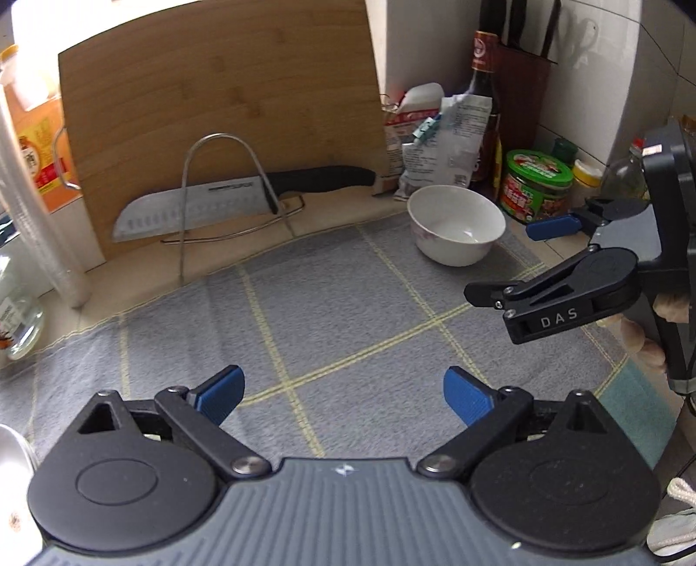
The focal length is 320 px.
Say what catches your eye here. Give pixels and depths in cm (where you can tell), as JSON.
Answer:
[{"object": "grey checked mat", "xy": [331, 322], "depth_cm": 30.1}, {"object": "wire rack", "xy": [184, 191]}, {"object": "white bowl", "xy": [457, 224], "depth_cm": 37.4}, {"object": "bamboo cutting board", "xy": [222, 118], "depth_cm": 28.1}]

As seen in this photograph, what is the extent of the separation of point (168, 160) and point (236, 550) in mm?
339

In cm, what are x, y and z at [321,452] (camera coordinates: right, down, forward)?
(-1.8, 11.9, 22.1)

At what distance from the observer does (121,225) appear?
0.909ft

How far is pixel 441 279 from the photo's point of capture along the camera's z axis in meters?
0.33

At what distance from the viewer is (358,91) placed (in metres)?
0.32

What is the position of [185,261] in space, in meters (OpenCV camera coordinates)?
(-0.194, -0.038, 0.361)

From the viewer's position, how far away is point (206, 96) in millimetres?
264

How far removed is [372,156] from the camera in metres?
0.37

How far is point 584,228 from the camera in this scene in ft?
0.64

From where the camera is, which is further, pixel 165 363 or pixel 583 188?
pixel 583 188

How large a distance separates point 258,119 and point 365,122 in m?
0.13

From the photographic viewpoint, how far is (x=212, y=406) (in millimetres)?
108

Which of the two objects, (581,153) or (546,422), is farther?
(581,153)

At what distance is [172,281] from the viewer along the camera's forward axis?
0.34 m

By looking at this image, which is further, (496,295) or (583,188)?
(583,188)

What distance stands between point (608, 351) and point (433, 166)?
31.5 cm

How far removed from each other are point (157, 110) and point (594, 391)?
20.16 inches
